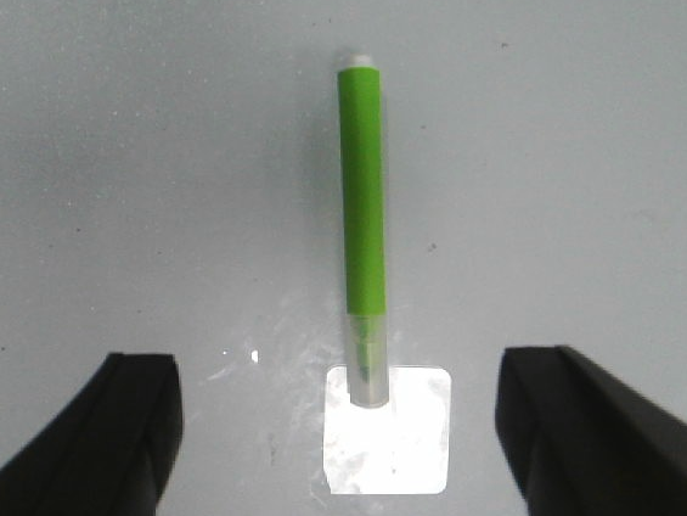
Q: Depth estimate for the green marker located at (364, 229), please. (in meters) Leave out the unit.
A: 0.224
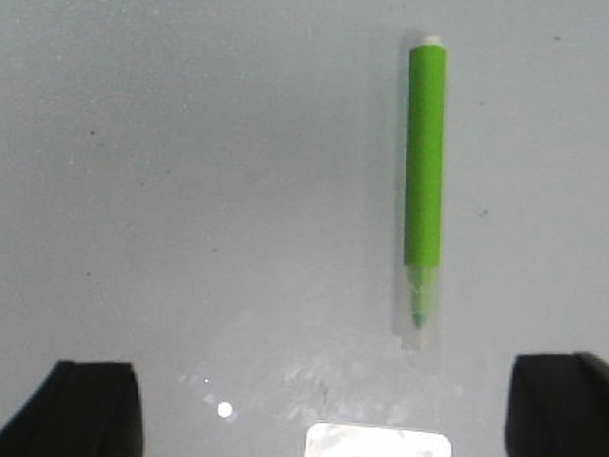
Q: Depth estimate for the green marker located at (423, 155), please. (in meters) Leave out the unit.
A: 0.287
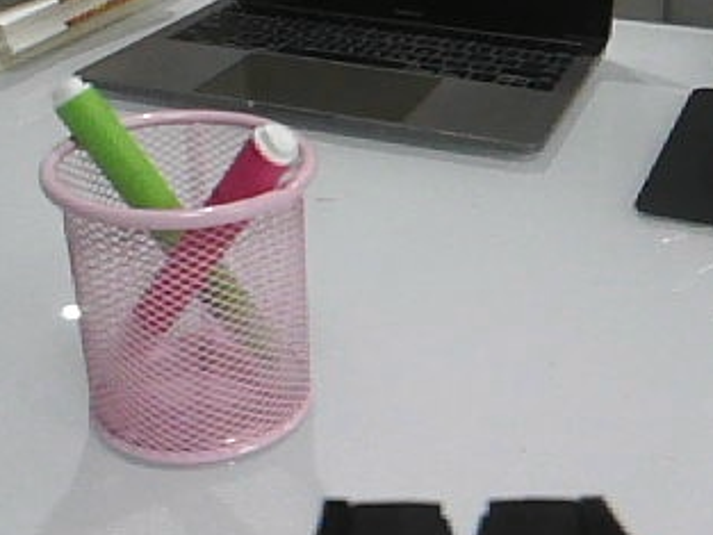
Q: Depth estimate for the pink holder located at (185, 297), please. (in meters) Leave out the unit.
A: 0.362
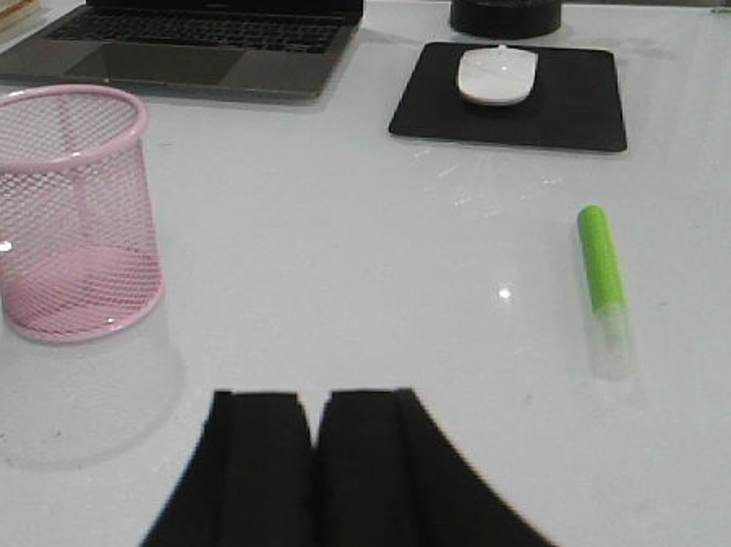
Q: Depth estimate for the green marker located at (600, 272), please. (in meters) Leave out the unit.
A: 0.410
